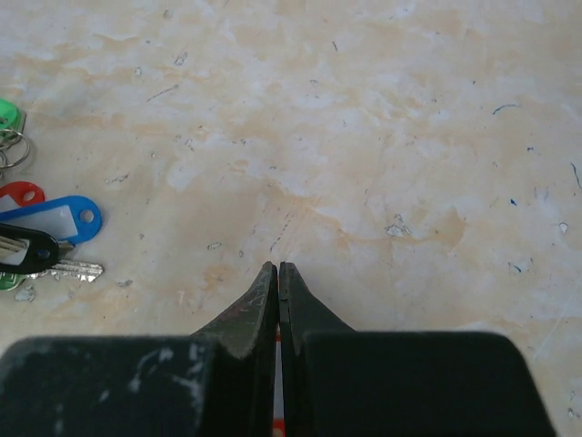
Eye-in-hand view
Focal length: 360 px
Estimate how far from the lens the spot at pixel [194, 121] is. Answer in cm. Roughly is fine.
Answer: Around 19 centimeters.
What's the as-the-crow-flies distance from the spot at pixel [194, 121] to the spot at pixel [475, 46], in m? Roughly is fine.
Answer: Around 0.17 meters.
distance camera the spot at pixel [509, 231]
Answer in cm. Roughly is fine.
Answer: Around 17 centimeters.
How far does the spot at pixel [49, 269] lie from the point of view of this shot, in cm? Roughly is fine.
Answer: Around 16 centimeters.
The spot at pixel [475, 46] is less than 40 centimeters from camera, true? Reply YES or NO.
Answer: YES.
